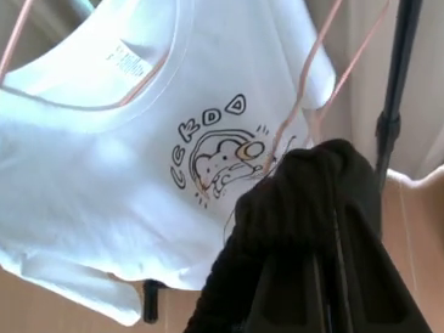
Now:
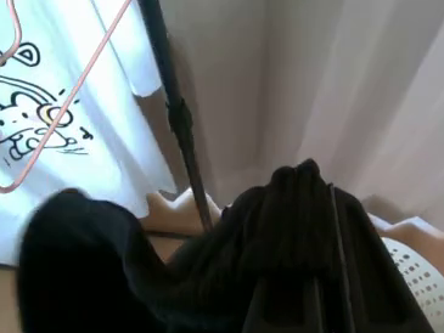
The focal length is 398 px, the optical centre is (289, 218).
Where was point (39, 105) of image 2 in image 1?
[239, 145]
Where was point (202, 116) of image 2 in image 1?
[353, 109]
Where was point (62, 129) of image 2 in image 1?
[253, 160]
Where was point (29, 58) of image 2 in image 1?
[238, 108]
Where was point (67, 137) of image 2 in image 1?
[255, 166]
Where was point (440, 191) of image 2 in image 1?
out of view
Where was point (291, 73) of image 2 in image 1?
out of view
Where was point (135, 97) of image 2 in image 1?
[303, 112]
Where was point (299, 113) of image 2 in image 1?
out of view
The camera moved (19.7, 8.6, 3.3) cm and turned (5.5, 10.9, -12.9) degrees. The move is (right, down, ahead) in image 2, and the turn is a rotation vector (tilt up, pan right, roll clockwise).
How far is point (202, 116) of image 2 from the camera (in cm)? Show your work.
In image 1: (353, 109)
Lens distortion: small
With the camera's turn undone = (353, 109) rotated by (-5.5, -10.9, 12.9) degrees = (294, 158)
Parallax in x = 294 - 202 = 92 px
Pixels from centre = 294 - 289 = 5 px
Depth = (focal length · move right - pixels from centre · move ahead) / parallax = (398 · 19.7 - 5 · 3.3) / 92 = (7840.6 - 16.5) / 92 = 7824.1 / 92 = 85.0 cm
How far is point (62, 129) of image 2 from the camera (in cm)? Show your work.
In image 1: (253, 160)
Lens distortion: small
With the camera's turn undone = (253, 160) rotated by (-5.5, -10.9, 12.9) degrees = (186, 182)
Parallax in x = 186 - 62 = 124 px
Pixels from centre = 186 - 289 = -103 px
Depth = (focal length · move right - pixels from centre · move ahead) / parallax = (398 · 19.7 - (-103) · 3.3) / 124 = (7840.6 - (-339.9)) / 124 = 8180.5 / 124 = 66.0 cm
